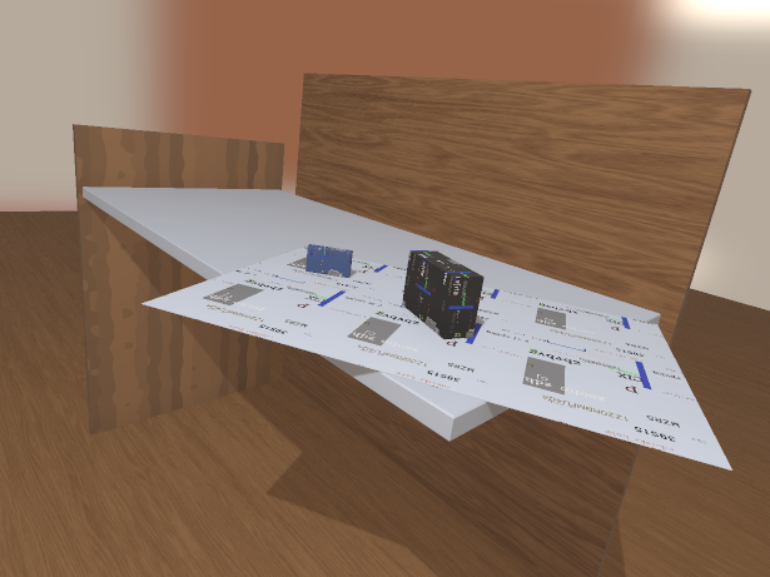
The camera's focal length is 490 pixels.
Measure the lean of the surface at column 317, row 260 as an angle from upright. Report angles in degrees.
0 degrees.

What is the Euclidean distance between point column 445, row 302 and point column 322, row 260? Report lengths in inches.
11 inches.

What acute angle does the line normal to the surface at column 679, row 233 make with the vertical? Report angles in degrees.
90 degrees.

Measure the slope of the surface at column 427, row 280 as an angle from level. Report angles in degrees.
90 degrees.

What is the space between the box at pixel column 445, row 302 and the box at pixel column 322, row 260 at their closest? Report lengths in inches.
5 inches.

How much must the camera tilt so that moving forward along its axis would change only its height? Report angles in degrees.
72 degrees.

